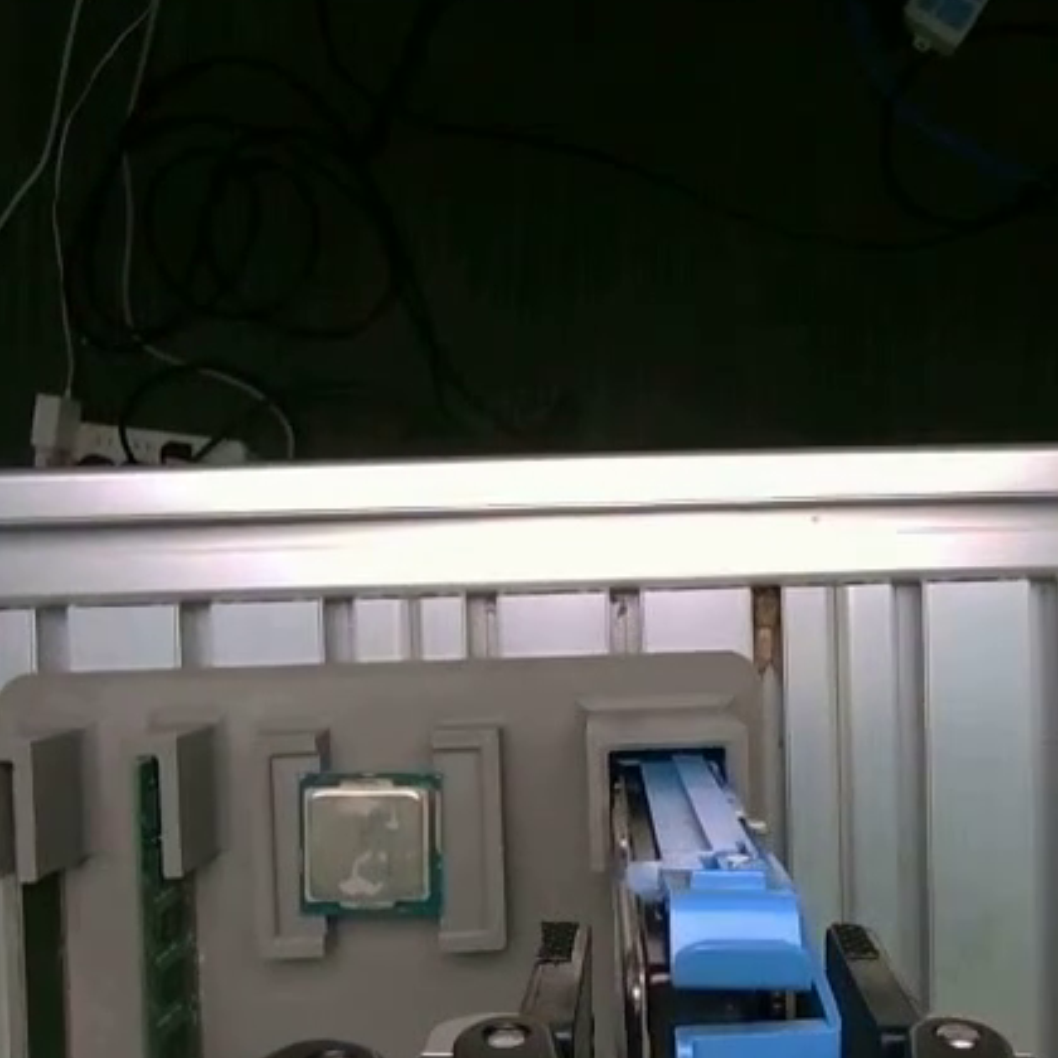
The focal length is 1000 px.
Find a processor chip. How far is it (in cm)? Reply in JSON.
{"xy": [371, 857], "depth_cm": 25.6}
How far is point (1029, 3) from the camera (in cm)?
110.9
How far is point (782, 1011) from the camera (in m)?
0.124
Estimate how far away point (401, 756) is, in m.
0.264
